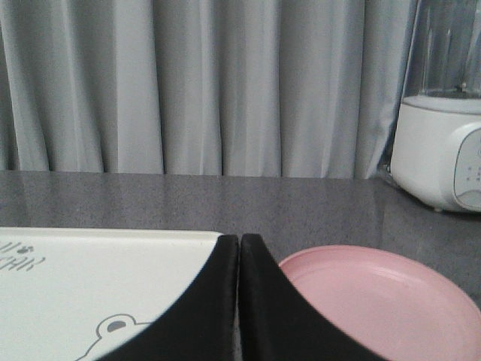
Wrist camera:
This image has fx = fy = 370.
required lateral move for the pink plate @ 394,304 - right
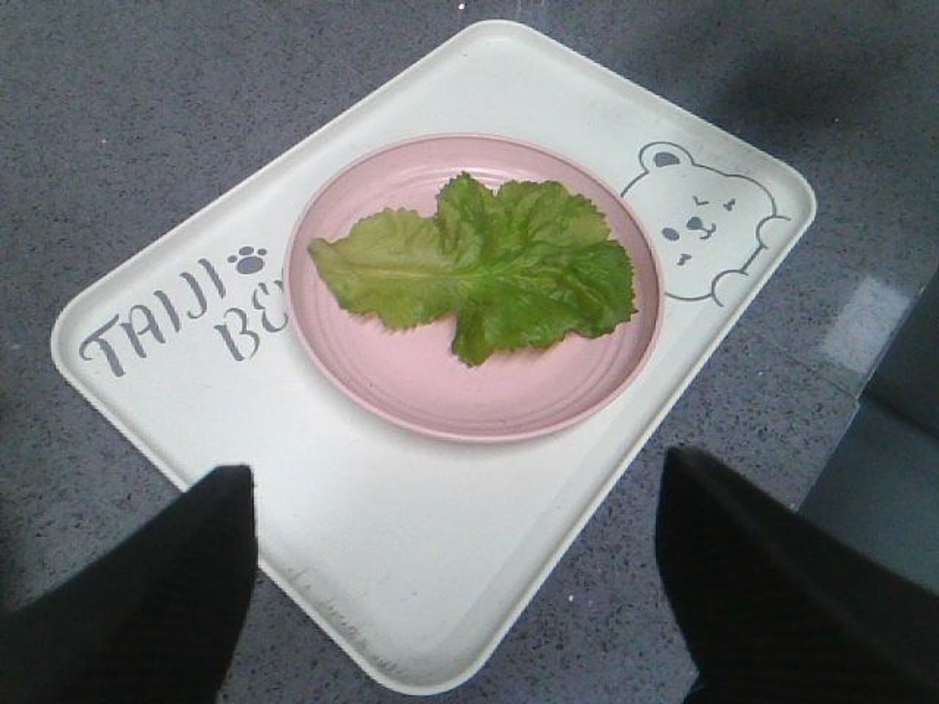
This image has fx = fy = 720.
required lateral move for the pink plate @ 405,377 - left
